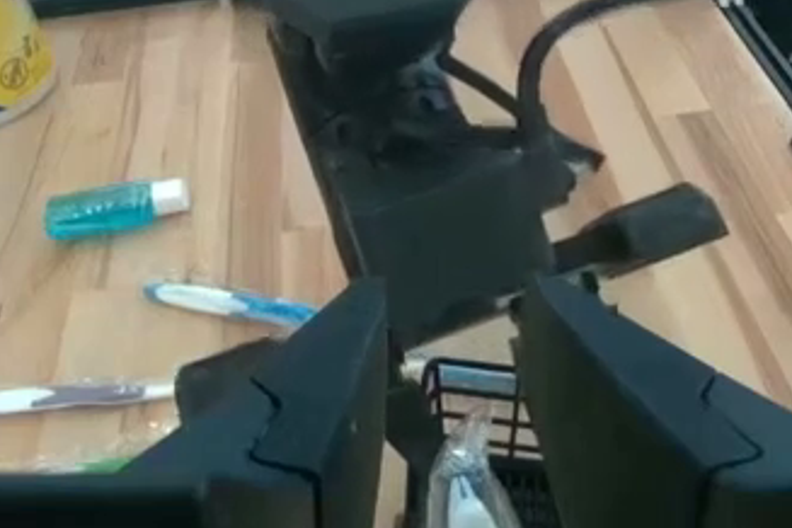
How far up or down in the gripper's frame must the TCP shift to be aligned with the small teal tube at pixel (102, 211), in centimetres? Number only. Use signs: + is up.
-15.0
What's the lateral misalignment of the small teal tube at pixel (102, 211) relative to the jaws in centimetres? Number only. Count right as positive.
-19.8
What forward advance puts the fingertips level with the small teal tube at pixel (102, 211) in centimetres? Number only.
37.1
